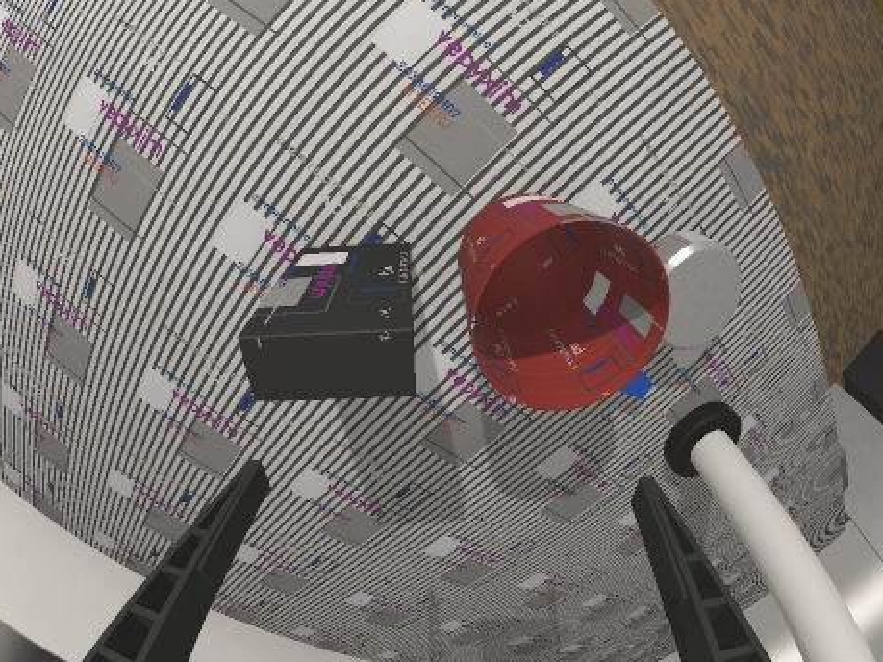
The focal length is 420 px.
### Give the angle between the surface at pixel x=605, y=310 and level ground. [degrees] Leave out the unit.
87

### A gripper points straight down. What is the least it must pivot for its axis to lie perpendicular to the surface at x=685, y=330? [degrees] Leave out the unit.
0

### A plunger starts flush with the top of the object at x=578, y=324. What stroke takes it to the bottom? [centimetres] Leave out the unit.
9.5

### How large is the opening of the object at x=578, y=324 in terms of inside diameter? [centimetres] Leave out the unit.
9.7

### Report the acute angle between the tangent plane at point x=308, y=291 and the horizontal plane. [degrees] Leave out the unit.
90

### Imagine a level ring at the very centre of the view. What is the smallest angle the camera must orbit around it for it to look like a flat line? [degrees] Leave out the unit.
62

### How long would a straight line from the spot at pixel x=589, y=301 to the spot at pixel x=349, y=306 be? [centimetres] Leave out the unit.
16.2

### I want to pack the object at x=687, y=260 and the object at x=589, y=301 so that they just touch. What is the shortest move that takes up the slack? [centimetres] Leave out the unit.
3.5

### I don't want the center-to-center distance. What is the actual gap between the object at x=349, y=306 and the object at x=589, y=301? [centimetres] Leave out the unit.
2.5

